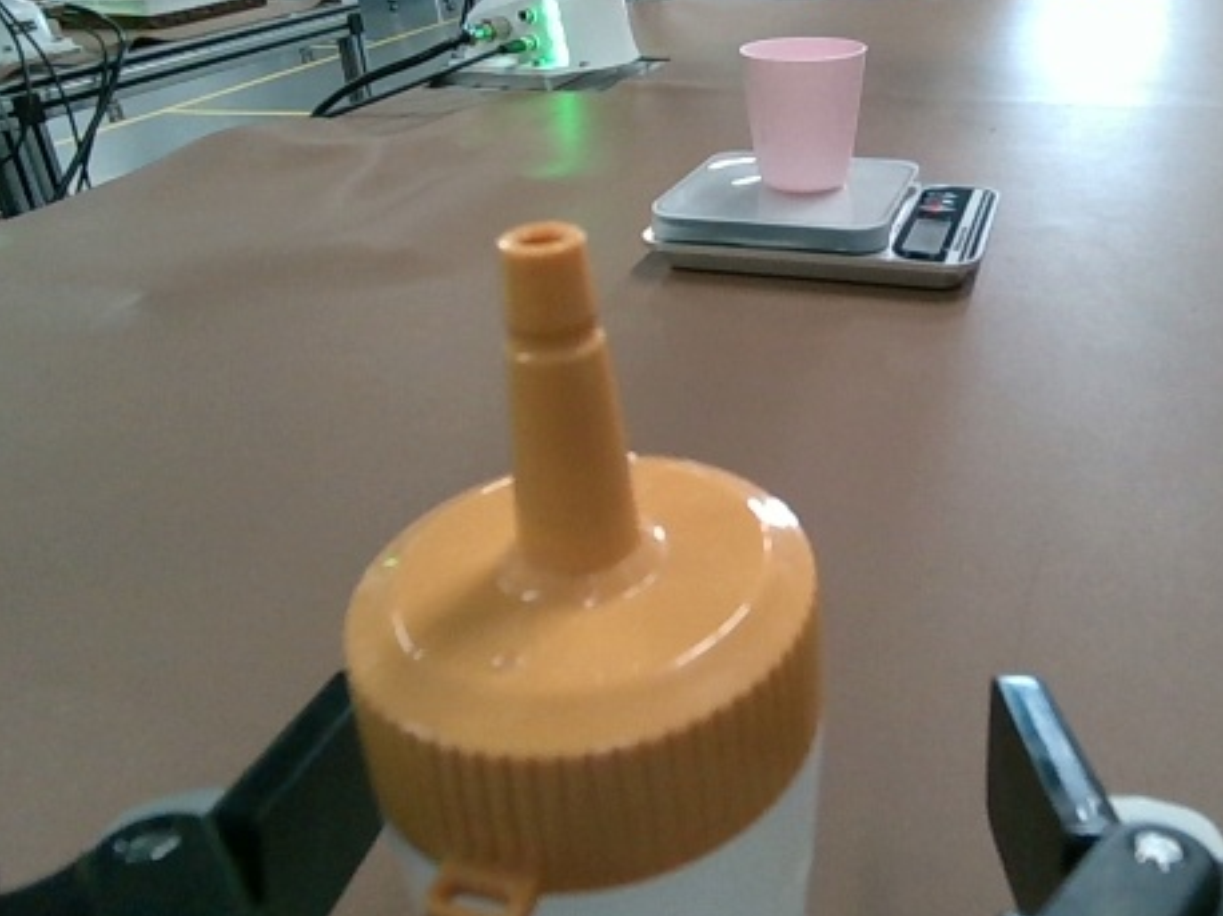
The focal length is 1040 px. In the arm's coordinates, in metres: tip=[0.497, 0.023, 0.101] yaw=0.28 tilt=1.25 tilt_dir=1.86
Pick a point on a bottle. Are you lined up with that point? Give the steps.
Bottle: pixel (586, 639)
Where the gripper would land if lowered vertically: below the image
Offset right in the image ≈ -0.005 m
Offset up in the image ≈ -0.043 m, after correcting for the viewing angle (in raw pixels, the point is above the landing spot)
Image right, in the arm's axes = (cos(yaw), sin(yaw)) = (cos(0.28), sin(0.28)) = (0.961, 0.276)
Image up, in the arm's axes = (-sin(yaw), cos(yaw)) = (-0.276, 0.961)
Move = offset right × image right + offset up × image up = -0.005 × (0.961, 0.276) + (-0.043) × (-0.276, 0.961) = (0.007, -0.043) m
New position = tip + move = (0.497, 0.023) + (0.007, -0.043) = (0.504, -0.020) m
Distance to move = √(0.007² + (-0.043)²) = 0.044 m
Lined up (within 0.02 m)? 0.044 ≥ 0.02, so no
